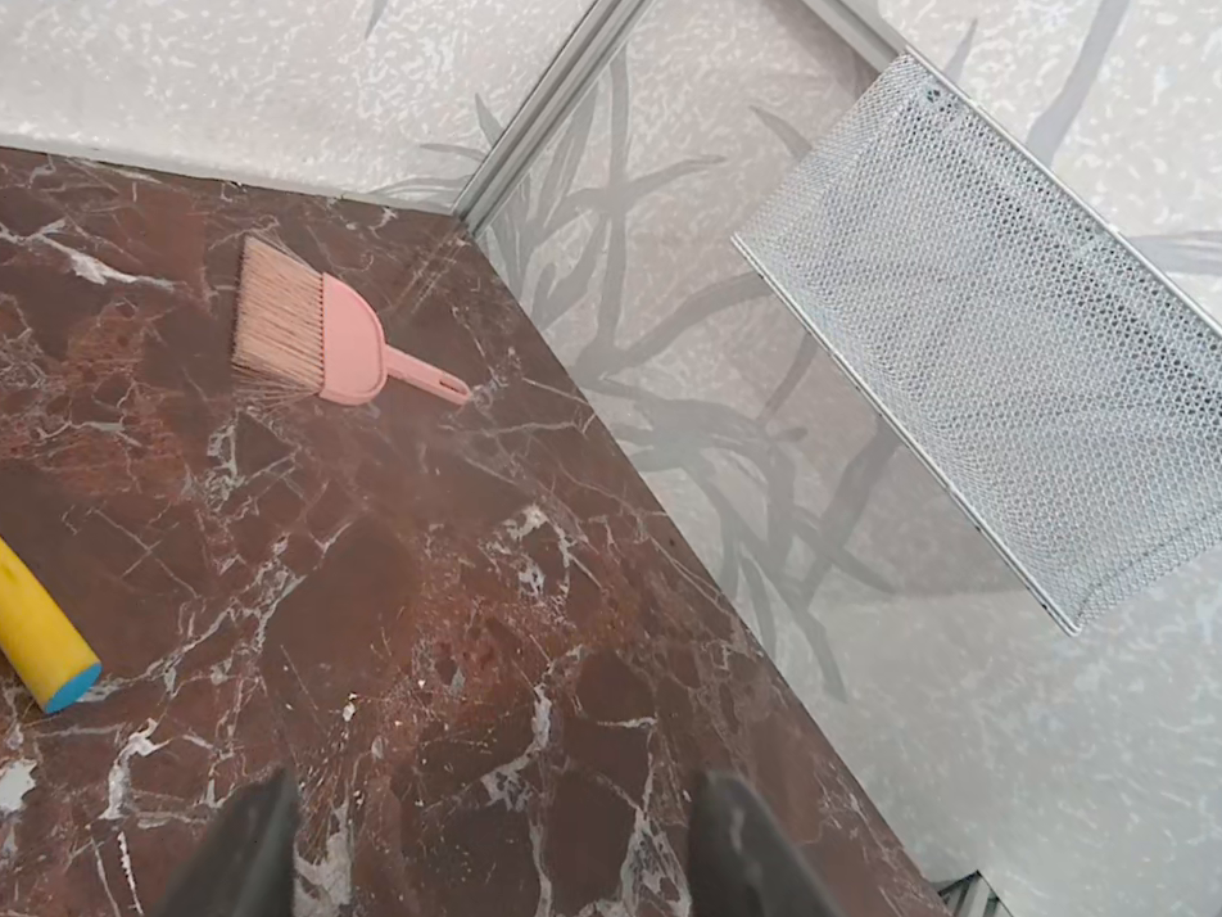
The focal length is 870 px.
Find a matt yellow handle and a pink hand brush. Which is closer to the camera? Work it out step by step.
Matt yellow handle: pixel (27, 623), depth: about 34.8 cm
Pink hand brush: pixel (309, 329), depth: about 61.5 cm
Comparison: 34.8 < 61.5
Closer: matt yellow handle
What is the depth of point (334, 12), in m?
0.693
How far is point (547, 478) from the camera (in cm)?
69.1
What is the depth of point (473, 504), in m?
0.610
